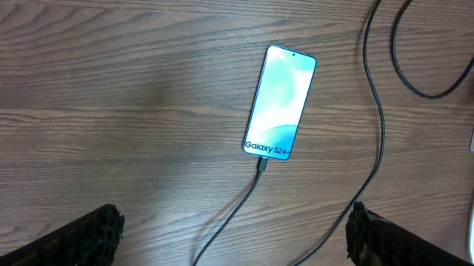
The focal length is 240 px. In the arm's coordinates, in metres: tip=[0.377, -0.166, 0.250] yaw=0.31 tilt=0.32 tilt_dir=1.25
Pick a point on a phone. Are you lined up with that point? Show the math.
Phone: at (289, 69)
Spot straight below the gripper: (202, 121)
Gap right in the image ≈ 0.122 m
Gap up in the image ≈ 0.074 m
Image right, in the arm's axes = (cos(yaw), sin(yaw)) = (cos(0.31), sin(0.31)) = (0.952, 0.305)
Image up, in the arm's axes = (-sin(yaw), cos(yaw)) = (-0.305, 0.952)
Move = gap right · image right + gap up · image up = 0.122 · (0.952, 0.305) + 0.074 · (-0.305, 0.952) = (0.094, 0.108) m
New position = tip + move = (0.377, -0.166) + (0.094, 0.108) = (0.471, -0.058) m
Distance to move = √(0.094² + 0.108²) = 0.143 m
Lined up (within 0.02 m)? 0.143 ≥ 0.02, so no
